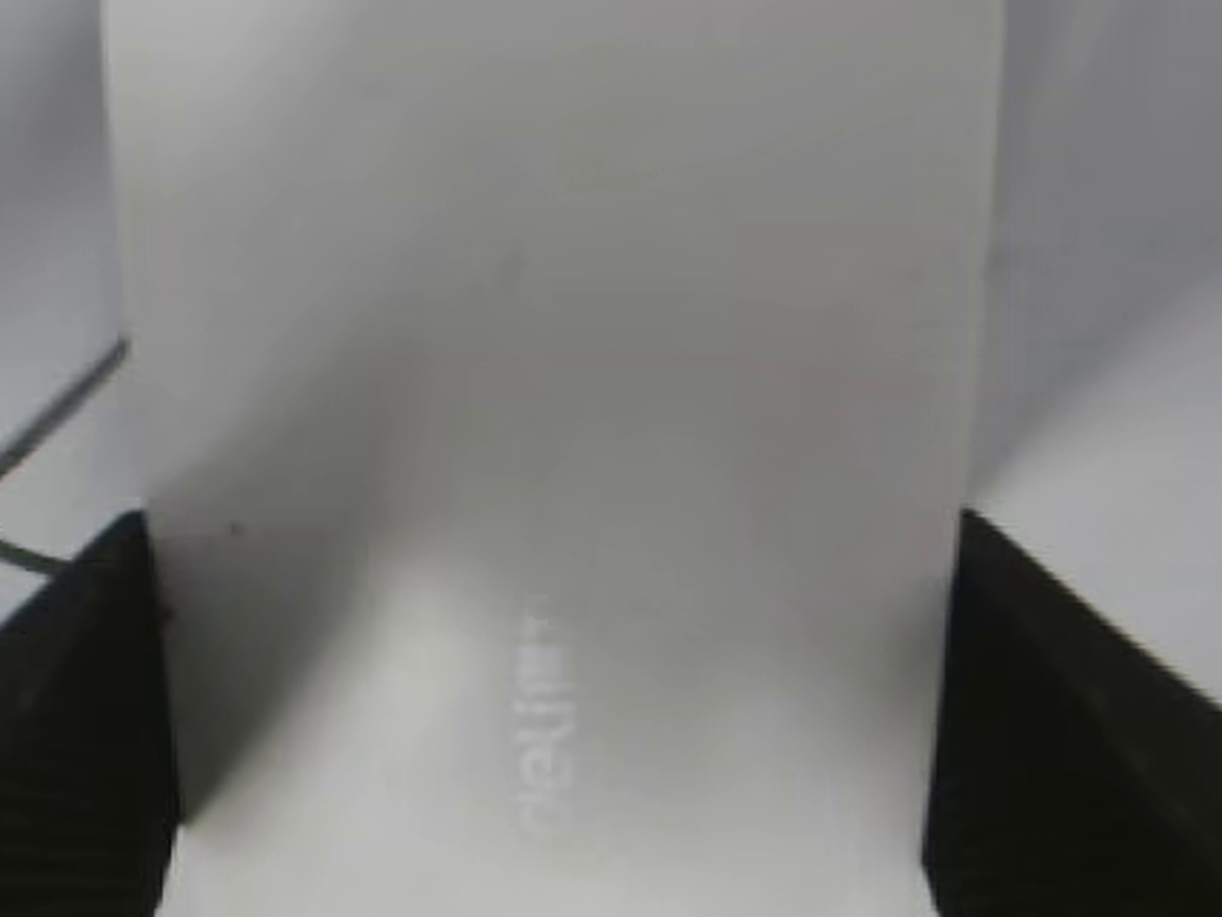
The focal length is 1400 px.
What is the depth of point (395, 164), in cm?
10.0
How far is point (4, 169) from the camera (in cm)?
14.4
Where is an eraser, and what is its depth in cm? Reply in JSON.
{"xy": [552, 335], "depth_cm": 10.4}
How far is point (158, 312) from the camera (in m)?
0.104
